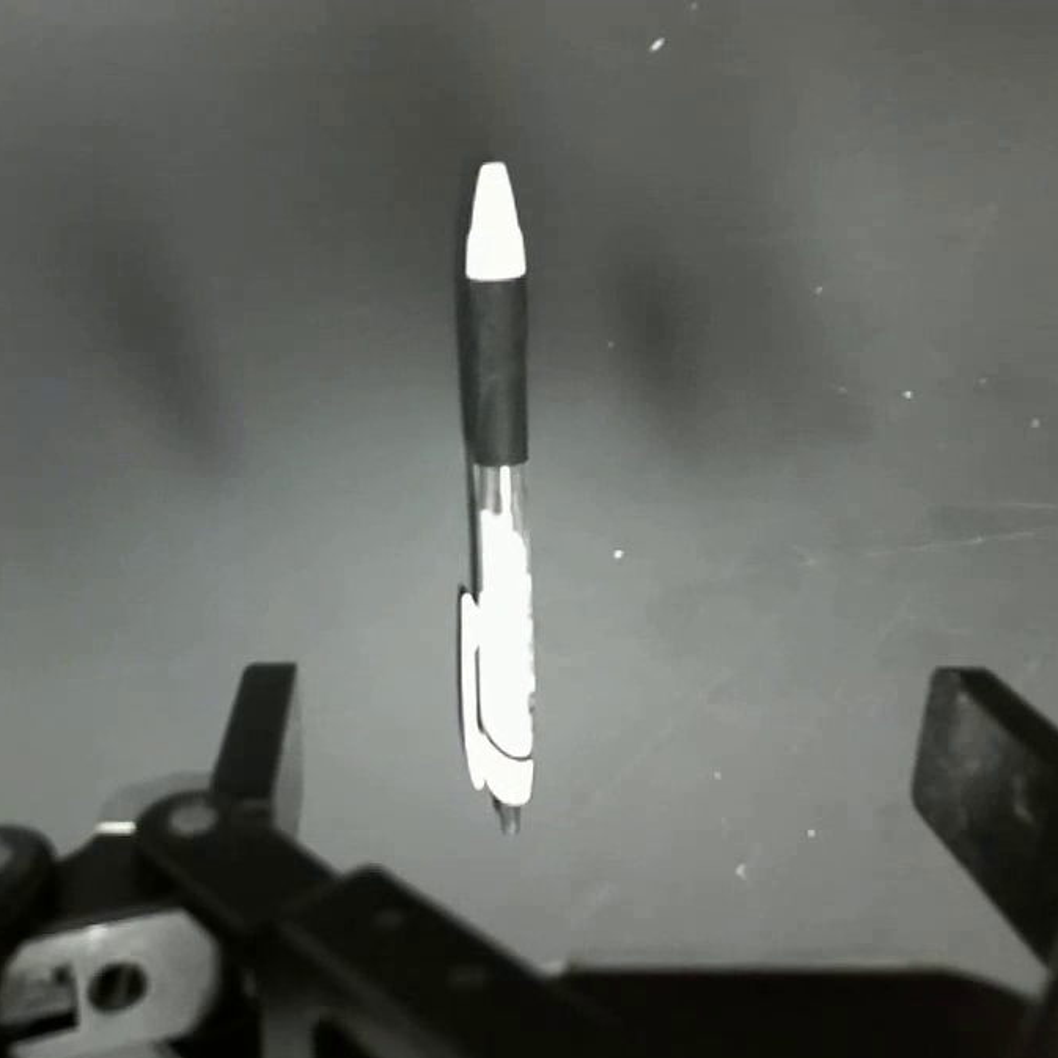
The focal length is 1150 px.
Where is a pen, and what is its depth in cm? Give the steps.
Pixel: (495, 607)
Edge pixels: (494, 162), (497, 811)
Apparent size = sqrt((497 - 494)^2 + (811 - 162)^2) = 649 px
Actual size: about 13.8 cm
Depth = focal length * actual size / apparent size = 1150 * 13.8 / 649 = 24.5 cm
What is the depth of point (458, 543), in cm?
23.5
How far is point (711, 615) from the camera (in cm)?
24.7
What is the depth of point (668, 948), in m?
0.28
